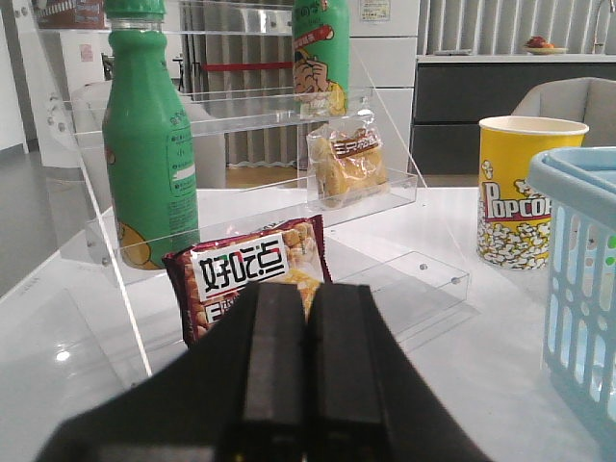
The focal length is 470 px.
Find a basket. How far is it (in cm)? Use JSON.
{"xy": [576, 177], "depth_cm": 31.6}
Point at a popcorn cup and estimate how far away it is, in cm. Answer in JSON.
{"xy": [514, 212], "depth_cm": 56.9}
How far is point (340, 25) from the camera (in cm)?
51.3
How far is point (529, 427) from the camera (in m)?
0.35
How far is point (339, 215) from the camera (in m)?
0.48
